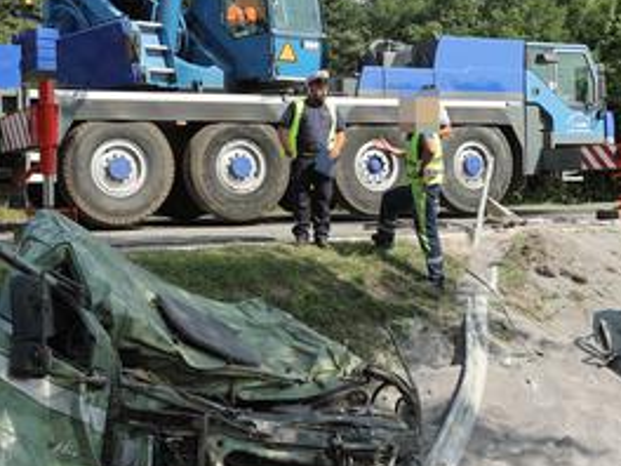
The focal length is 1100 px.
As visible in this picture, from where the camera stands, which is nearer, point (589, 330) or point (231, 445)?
point (231, 445)

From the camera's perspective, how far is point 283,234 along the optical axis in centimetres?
1082

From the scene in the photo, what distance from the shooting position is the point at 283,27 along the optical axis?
12471 millimetres

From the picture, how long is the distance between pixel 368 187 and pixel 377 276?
3.65 m

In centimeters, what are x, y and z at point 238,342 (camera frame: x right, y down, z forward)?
(-32, 50, 506)

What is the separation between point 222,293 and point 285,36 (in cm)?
507

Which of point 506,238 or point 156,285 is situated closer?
point 156,285

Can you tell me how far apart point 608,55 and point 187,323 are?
22.6 m

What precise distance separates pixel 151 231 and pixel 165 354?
265 inches

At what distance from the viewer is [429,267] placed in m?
9.25

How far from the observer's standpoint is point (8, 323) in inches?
176

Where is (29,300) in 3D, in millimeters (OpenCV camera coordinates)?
(-1078, 255, 4314)

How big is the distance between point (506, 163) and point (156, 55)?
4.55 meters

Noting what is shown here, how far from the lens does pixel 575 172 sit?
48.3 ft

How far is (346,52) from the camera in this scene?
34785 mm

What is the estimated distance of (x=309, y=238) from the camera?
9928 mm

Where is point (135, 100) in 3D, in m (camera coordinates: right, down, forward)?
(-1.81, -1.38, 11.49)

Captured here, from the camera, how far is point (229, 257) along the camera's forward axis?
8752 mm

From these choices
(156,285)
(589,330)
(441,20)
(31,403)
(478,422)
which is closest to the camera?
(31,403)

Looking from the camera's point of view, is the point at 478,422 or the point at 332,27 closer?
the point at 478,422

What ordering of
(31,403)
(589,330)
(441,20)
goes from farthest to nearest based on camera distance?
(441,20), (589,330), (31,403)

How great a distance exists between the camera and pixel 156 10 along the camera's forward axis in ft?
40.9

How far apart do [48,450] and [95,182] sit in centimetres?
734
